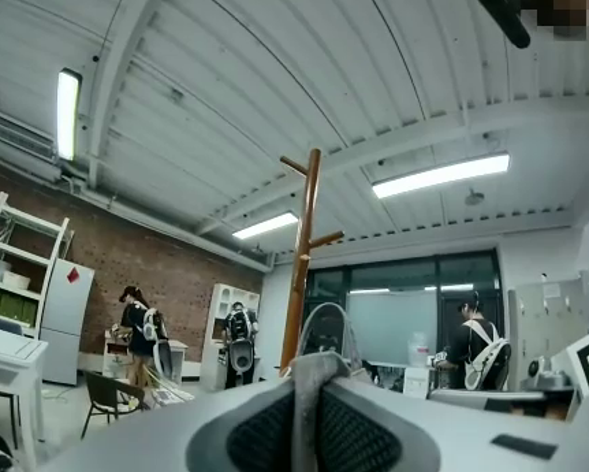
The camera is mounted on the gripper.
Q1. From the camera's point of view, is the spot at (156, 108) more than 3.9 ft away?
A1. Yep.

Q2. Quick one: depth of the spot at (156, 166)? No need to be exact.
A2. 7 ft.

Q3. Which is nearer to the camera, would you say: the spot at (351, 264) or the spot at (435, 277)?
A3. The spot at (435, 277).

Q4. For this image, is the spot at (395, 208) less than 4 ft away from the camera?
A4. Nope.

